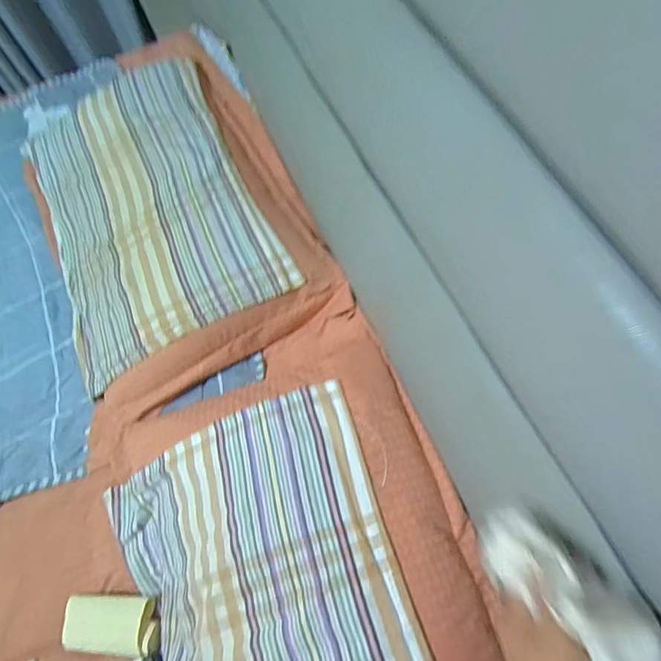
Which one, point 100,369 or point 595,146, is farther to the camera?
point 100,369

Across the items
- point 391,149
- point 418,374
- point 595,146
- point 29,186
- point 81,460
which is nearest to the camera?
point 595,146

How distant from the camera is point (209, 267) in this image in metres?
0.737

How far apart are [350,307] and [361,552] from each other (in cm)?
38.0

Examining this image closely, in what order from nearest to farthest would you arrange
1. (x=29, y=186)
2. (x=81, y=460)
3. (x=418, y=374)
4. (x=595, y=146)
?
(x=595, y=146) → (x=418, y=374) → (x=81, y=460) → (x=29, y=186)

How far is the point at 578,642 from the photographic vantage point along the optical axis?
320 mm

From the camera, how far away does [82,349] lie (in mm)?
805

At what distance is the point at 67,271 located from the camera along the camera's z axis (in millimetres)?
883

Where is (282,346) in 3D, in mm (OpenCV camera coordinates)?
(-87, 29, 789)

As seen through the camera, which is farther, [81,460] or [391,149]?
[81,460]

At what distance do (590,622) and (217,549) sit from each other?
1.390 feet

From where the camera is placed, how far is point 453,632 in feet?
1.629

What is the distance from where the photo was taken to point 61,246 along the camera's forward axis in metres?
0.911

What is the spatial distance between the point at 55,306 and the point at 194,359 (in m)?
0.392

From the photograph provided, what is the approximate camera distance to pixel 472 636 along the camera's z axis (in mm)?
498

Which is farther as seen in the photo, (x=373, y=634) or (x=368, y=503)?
(x=368, y=503)

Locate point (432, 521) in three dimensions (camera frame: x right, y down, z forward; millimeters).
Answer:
(132, 246, 562)

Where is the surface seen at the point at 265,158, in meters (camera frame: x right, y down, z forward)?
(-0.139, -0.368, 0.931)

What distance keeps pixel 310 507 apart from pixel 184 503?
0.647 feet

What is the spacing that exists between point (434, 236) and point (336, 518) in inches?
14.41

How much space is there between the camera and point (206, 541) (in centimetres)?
58.0

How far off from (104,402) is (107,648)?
366mm

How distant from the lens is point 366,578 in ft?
1.666
